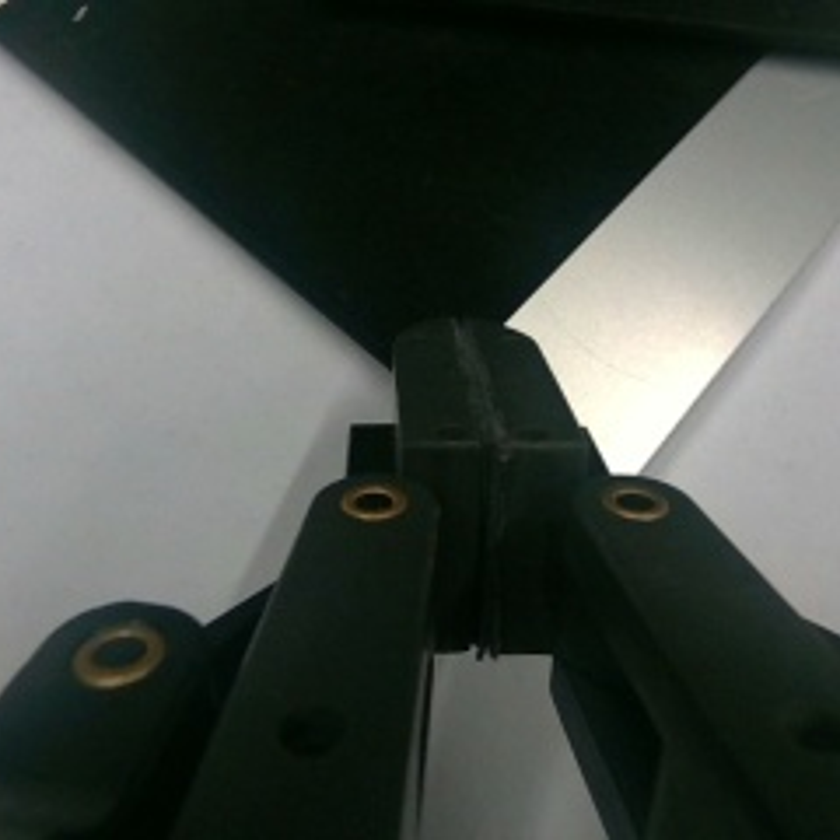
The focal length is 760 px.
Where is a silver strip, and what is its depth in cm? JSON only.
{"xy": [701, 225], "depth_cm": 13.2}
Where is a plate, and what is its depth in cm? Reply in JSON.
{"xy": [407, 159], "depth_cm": 12.4}
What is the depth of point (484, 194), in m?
0.122
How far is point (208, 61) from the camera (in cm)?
12.9
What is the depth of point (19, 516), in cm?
10.2
